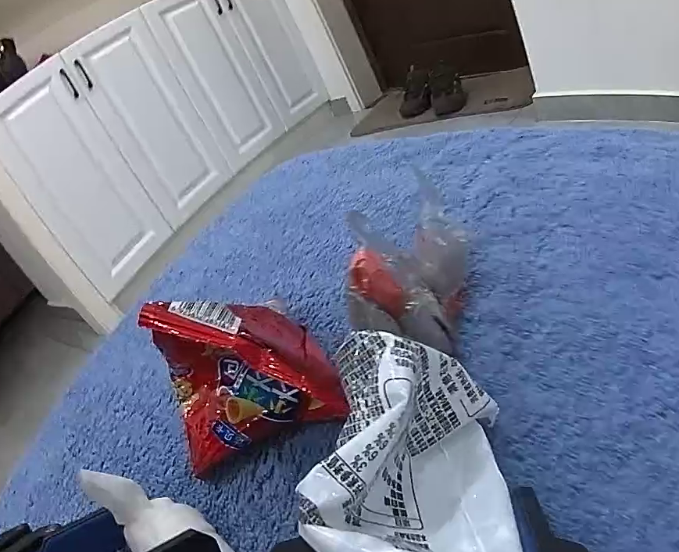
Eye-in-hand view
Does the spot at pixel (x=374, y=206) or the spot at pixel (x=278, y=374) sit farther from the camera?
spot at pixel (x=374, y=206)

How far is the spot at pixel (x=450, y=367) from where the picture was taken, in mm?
115

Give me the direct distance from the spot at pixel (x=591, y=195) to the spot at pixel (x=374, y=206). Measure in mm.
126

